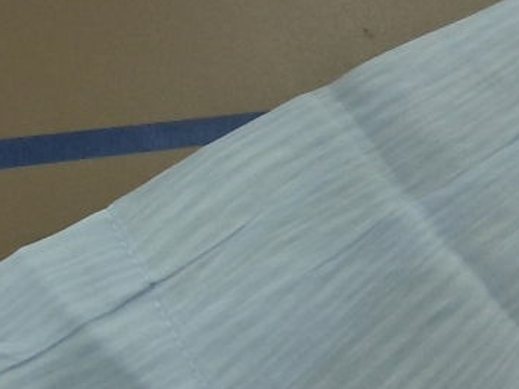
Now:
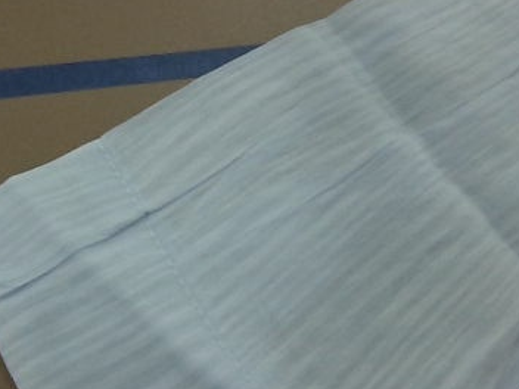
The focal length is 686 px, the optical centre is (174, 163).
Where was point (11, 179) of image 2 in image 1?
[20, 249]
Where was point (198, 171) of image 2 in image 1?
[202, 241]
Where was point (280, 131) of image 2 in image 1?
[283, 200]
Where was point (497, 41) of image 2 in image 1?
[497, 108]
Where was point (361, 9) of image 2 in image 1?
[363, 76]
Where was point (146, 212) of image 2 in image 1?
[151, 283]
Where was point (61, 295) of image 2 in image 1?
[67, 367]
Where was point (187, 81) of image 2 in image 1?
[193, 149]
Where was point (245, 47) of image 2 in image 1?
[250, 115]
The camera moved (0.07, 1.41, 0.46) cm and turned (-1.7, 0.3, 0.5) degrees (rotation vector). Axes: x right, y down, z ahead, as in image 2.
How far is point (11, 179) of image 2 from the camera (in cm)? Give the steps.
In image 1: (20, 249)
Lens distortion: small
Without the rotation = (20, 249) rotated by (1.7, -0.3, -0.5) degrees = (17, 230)
Parallax in y = 230 - 179 = 51 px
Pixels from centre = 230 - 163 = 67 px
Depth = (focal length × move down - pixels from centre × move ahead) / parallax = (686 × 1.41 - 67 × 0.46) / 51 = (967.26 - 30.82) / 51 = 936.44 / 51 = 18.4 cm
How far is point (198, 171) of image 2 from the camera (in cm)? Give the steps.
In image 1: (202, 241)
Lens distortion: small
Without the rotation = (202, 241) rotated by (1.7, -0.3, -0.5) degrees = (199, 220)
Parallax in y = 220 - 171 = 49 px
Pixels from centre = 220 - 163 = 57 px
Depth = (focal length × move down - pixels from centre × move ahead) / parallax = (686 × 1.41 - 57 × 0.46) / 49 = (967.26 - 26.22) / 49 = 941.04 / 49 = 19.2 cm
